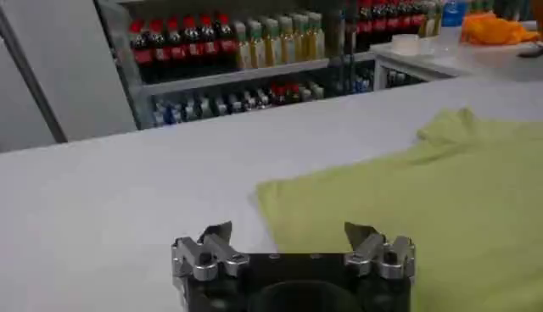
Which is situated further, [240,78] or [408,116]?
[240,78]

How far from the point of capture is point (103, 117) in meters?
1.788

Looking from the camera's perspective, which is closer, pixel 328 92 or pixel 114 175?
pixel 114 175

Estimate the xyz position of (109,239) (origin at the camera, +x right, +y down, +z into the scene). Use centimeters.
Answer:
(-19.2, 9.4, 32.8)

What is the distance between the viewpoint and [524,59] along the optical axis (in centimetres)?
83.3

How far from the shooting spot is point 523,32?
1030 millimetres

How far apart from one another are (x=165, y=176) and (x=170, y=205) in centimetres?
8.0

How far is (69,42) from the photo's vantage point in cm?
156.8

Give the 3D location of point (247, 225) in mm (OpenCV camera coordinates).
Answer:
(-29, 77, 327)

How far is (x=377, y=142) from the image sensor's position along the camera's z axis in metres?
0.471

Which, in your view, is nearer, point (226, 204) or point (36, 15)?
point (226, 204)

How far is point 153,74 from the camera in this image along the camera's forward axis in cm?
123.8

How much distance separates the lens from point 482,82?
0.687m

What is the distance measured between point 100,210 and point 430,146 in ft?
1.617

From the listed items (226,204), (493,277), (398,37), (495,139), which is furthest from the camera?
(398,37)

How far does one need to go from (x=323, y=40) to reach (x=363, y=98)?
31.56 inches

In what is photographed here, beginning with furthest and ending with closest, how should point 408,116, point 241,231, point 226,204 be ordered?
point 408,116 > point 226,204 > point 241,231

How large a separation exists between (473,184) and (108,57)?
1880 millimetres

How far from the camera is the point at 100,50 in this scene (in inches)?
63.36

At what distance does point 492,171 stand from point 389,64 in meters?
0.932

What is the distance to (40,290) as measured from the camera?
0.275 meters

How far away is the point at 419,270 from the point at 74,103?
204.3cm

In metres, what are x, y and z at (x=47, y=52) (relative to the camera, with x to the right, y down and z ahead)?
(-1.266, -0.606, 1.566)
